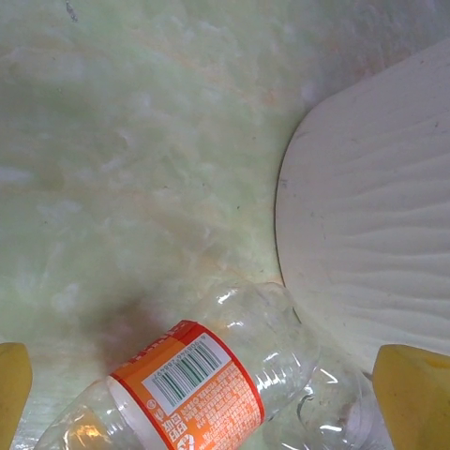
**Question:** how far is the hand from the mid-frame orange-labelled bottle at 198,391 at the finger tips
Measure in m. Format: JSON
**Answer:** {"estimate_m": 0.054}

